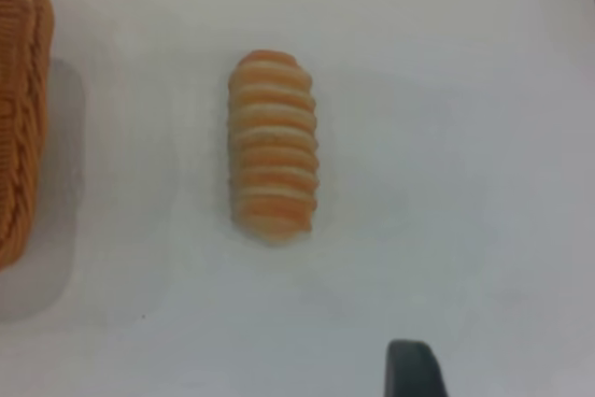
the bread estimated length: 5.7 inches
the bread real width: 2.4 inches
